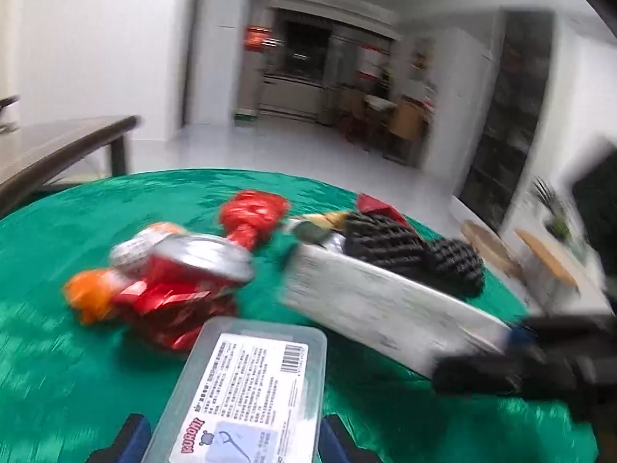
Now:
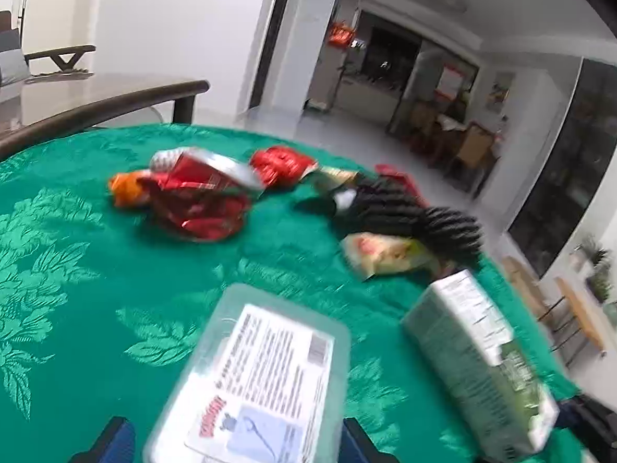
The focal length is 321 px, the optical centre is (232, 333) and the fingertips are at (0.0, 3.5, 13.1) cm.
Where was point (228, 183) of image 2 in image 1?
[222, 288]
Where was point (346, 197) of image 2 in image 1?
[336, 241]
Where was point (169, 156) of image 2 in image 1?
[136, 250]
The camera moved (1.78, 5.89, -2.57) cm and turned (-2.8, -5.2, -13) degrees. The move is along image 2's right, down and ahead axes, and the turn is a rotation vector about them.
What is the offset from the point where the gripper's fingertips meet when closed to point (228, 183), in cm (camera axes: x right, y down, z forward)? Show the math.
Same point in image 1: (222, 288)
Lens distortion: too large to triangulate
Depth ≈ 17.9 cm
Right of the camera ≈ -0.3 cm
Down from the camera ≈ -9.0 cm
From the fingertips = (right, down, depth) - fingertips = (-0.3, -9.0, 17.9) - (0.0, 3.5, 13.1) = (-0.3, -12.5, 4.8) cm
Between the fingers? no
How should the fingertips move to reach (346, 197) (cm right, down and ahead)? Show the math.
Same point in image 1: (336, 241)
Lens distortion: too large to triangulate
Depth ≈ 25.2 cm
Right of the camera ≈ 10.0 cm
Down from the camera ≈ -12.0 cm
From the fingertips = (right, down, depth) - fingertips = (10.0, -12.0, 25.2) - (0.0, 3.5, 13.1) = (10.0, -15.5, 12.1) cm
Between the fingers? no
